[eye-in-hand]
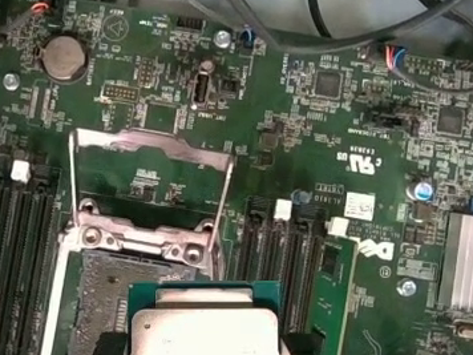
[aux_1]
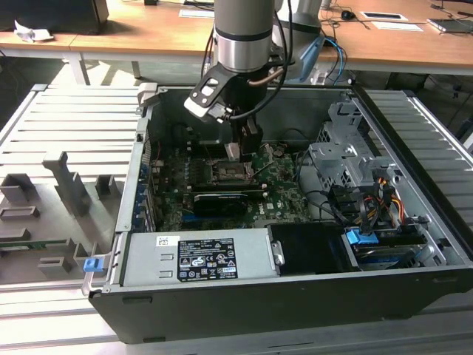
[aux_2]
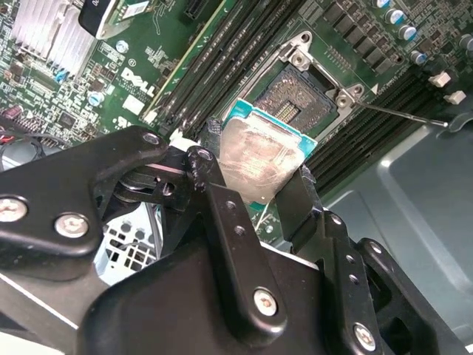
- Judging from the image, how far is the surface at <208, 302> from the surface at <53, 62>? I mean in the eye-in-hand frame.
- 13.7 centimeters
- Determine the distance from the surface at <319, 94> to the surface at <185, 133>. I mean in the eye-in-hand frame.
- 6.5 centimeters
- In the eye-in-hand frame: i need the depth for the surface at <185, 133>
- 24.2 centimeters
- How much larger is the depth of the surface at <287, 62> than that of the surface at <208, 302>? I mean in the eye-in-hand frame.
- 8.8 centimeters
